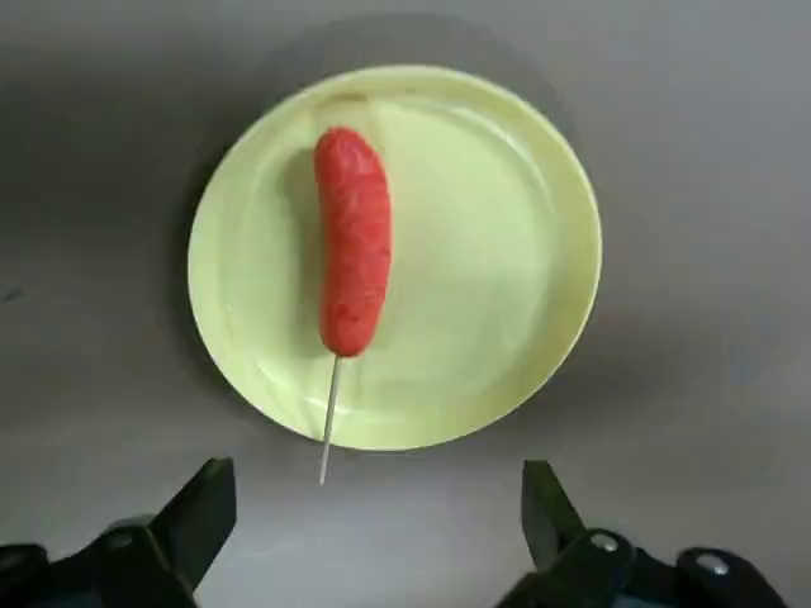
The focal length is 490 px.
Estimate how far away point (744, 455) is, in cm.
33.2
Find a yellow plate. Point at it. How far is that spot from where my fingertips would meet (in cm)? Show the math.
Where the fingertips would meet: at (381, 470), depth ≈ 15.6 cm
Yellow plate: at (507, 253), depth ≈ 23.6 cm
Ahead = object depth − fingertip depth = 23.6 − 15.6 = 8.0 cm
Right of the fingertips ≈ 5.6 cm
Down from the fingertips ≈ -7.8 cm
Total distance = √(ahead² + right² + down²) = √(8.0² + 5.6² + (-7.8)²) = 12.5 cm
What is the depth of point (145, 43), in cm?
17.8
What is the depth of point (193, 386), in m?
0.247
